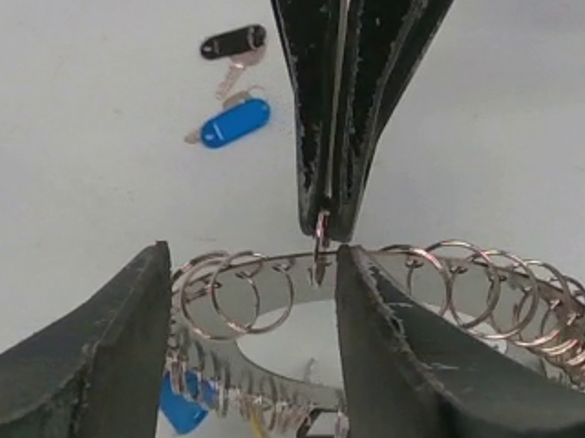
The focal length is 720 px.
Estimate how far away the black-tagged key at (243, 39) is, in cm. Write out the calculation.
Real span ≈ 4.8 cm
Endpoints: (201, 52), (266, 33)
Apparent span = sqrt((266 - 201)^2 + (52 - 33)^2) = 68 px
Depth = focal length * real span / apparent span = 720 * 4.8 / 68 = 50.8 cm
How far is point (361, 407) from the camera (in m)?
0.114
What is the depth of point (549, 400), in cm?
7.4
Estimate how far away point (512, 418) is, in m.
0.064
